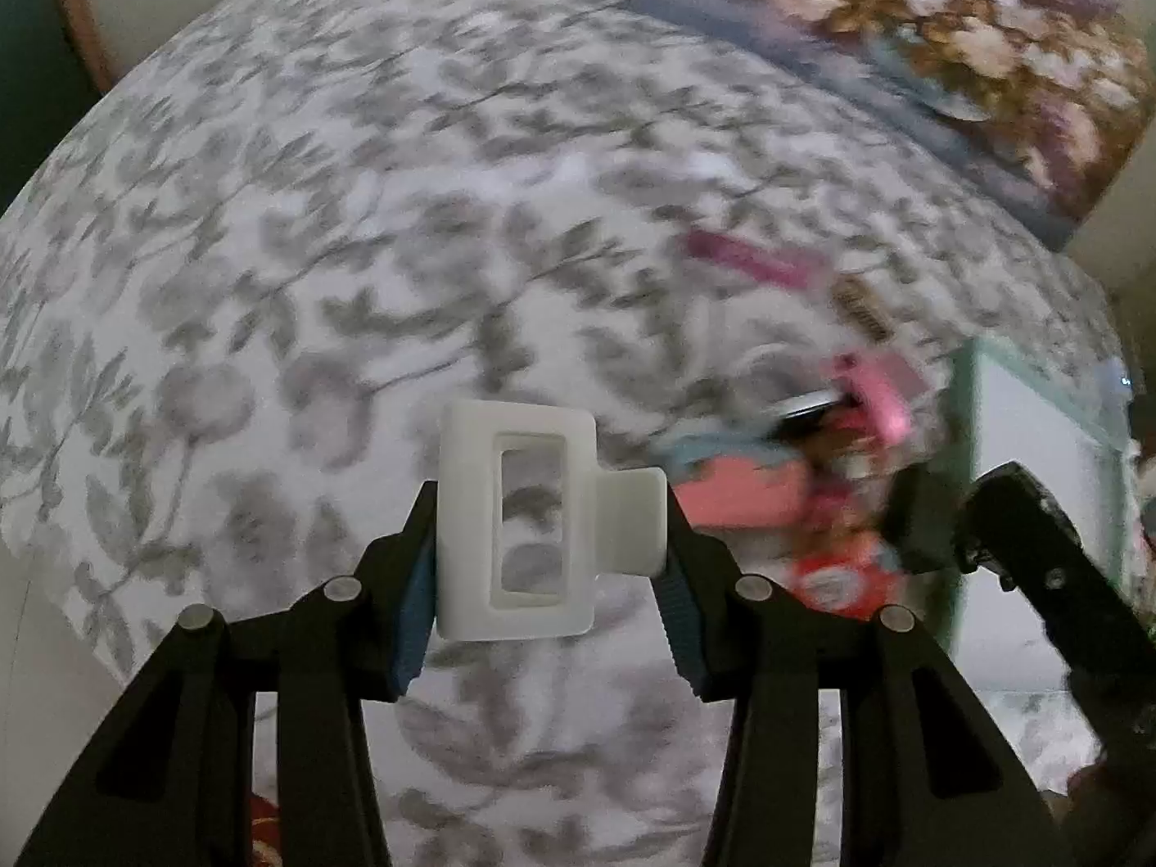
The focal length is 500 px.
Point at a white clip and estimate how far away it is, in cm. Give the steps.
Location: (614, 513)
Edges: (436, 520), (666, 520)
Size in pixels = 666 - 436 = 230 px
Actual size ~ 4.6 cm
Distance = focal length * actual size / size in pixels = 500 * 4.6 / 230 = 10.0 cm
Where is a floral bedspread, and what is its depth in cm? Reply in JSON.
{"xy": [377, 192], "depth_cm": 28.6}
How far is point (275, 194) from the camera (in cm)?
28.3
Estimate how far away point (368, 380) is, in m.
0.238
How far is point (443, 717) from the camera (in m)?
0.177
